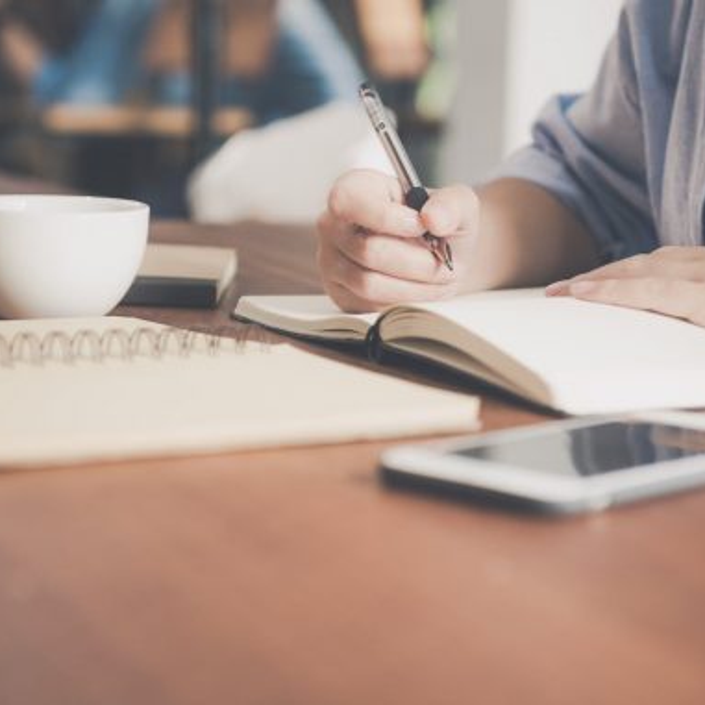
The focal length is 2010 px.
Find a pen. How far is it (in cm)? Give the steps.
Position in the image: (402, 167)
Edges: (363, 84), (452, 271)
Size in the image = √((452 − 363)² + (271 − 84)²) = 207 px
Physical size ≈ 10.3 cm
Depth = focal length × physical size ÷ size in the image = 2010 × 10.3 ÷ 207 = 100.0 cm
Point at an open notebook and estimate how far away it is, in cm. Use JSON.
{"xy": [589, 350], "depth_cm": 83.1}
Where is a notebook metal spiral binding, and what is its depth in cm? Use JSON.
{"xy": [37, 348], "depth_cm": 81.1}
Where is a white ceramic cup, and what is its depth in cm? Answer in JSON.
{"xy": [43, 252], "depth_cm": 91.4}
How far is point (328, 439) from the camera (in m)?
0.742
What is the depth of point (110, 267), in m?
0.934
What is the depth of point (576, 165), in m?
1.294
